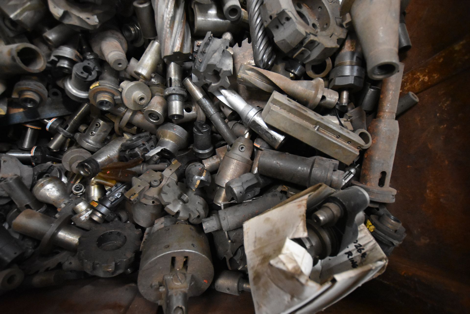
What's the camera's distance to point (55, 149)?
The estimated depth of point (55, 149) from the camera is 65.7 cm.
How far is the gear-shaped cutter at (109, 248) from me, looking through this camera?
The z-distance from the camera to the gear-shaped cutter at (109, 248) is 52.5 cm.
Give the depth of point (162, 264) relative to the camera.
The z-distance from the camera to point (162, 264) is 44.5 cm.
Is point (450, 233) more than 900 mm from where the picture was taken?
No.
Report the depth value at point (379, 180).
Seen from the camera, point (379, 180) lies at a depth of 51.9 cm.
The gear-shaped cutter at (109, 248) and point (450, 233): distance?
The vector from the gear-shaped cutter at (109, 248) to point (450, 233) has a length of 58.2 cm.
